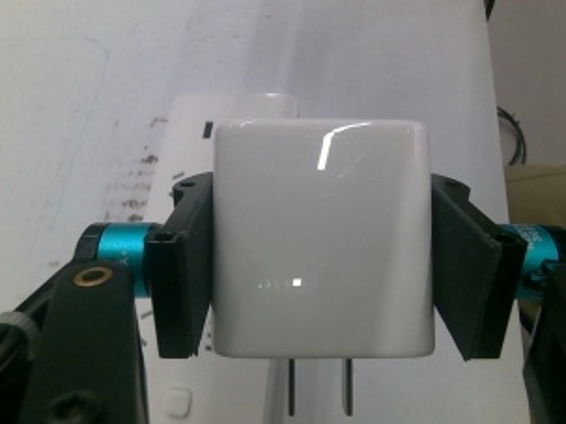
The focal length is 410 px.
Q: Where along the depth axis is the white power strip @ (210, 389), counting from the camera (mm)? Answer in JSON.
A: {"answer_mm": 200}
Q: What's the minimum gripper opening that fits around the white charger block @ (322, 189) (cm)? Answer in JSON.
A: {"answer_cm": 4.8}
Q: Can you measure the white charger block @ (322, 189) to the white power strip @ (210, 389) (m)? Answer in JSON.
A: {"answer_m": 0.154}
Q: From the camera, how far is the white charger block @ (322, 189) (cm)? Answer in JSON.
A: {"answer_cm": 8.9}
